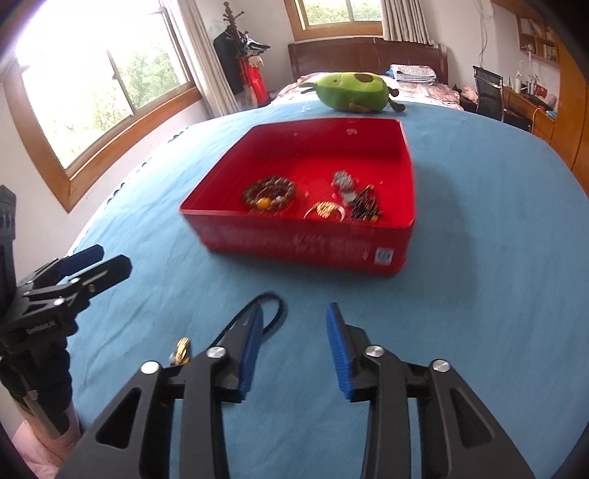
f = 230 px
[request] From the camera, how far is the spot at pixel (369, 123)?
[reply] Its depth is about 29.2 cm.
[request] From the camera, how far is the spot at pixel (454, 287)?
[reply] Its depth is about 18.0 cm.
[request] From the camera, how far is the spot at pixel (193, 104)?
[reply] Its depth is about 151.6 cm.
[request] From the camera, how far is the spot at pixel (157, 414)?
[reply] Its depth is about 4.8 cm.
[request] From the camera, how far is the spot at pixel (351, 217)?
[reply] Its depth is about 25.2 cm.
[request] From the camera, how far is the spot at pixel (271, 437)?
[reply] Its depth is about 14.0 cm.
